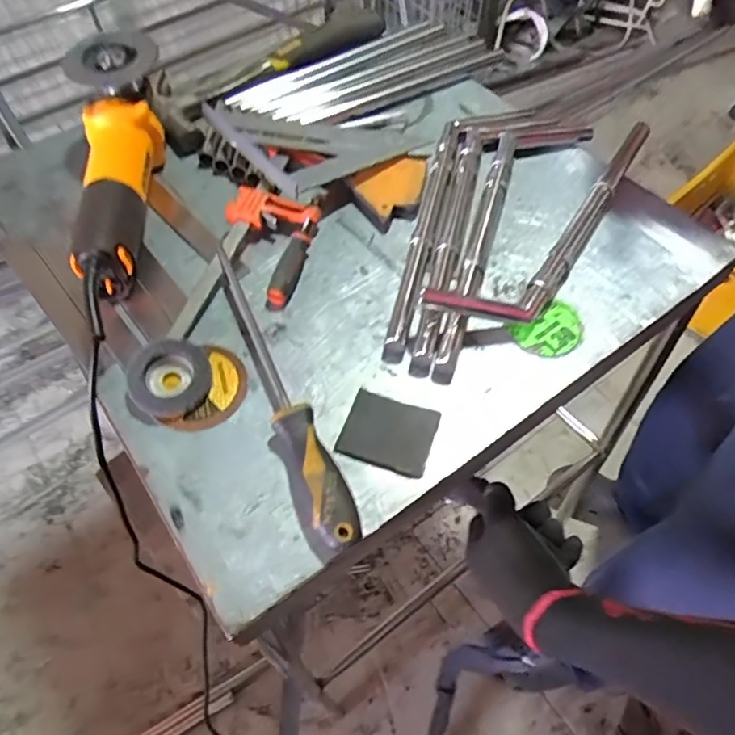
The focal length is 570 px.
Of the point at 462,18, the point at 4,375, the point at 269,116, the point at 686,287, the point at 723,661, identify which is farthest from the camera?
the point at 462,18

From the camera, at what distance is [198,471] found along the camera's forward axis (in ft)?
1.45

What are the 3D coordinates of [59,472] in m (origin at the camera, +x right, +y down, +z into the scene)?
(-0.760, 0.258, 1.410)

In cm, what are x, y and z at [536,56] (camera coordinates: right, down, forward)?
(69.3, -127.5, 234.2)

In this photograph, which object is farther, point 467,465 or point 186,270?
point 186,270

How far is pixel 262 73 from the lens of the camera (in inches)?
27.68

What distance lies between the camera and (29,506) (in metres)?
1.36

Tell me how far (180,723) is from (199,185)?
3.339 ft

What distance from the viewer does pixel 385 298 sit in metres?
0.53

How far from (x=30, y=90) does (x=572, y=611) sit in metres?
2.35

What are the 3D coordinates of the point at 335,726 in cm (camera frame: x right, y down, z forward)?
(-6.1, 68.5, 109.0)

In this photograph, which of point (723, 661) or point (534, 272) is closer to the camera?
point (723, 661)

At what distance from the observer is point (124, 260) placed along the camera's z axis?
0.51m

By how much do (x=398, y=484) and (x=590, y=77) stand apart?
2420 millimetres

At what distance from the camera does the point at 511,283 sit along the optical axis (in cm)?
53.1

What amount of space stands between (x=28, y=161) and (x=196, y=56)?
191.5 cm

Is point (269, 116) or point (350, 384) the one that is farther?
point (269, 116)

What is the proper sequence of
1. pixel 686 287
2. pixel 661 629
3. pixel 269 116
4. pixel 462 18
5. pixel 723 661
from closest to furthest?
1. pixel 723 661
2. pixel 661 629
3. pixel 686 287
4. pixel 269 116
5. pixel 462 18

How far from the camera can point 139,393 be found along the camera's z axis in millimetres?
461

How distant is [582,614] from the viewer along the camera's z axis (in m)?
0.44

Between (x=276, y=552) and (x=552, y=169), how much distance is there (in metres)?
0.48

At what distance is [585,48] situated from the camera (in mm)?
2425

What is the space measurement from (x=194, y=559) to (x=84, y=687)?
3.313 ft
